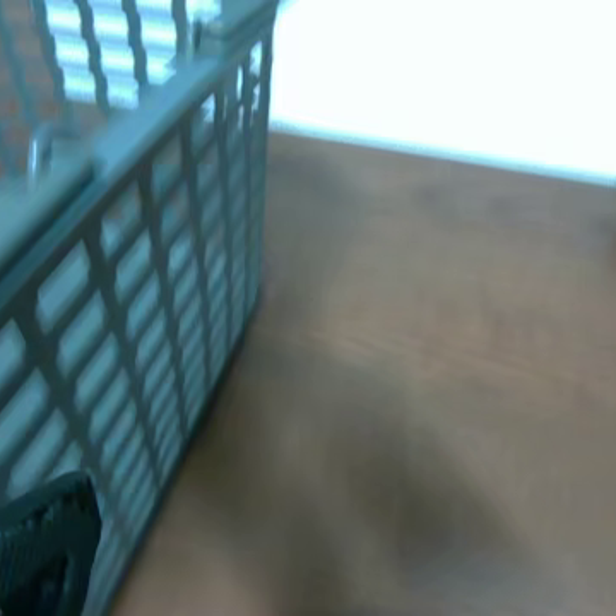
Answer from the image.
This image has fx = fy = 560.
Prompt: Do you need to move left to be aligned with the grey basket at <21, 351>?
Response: Yes.

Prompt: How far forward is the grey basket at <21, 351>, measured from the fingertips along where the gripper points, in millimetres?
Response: Approx. 64 mm.

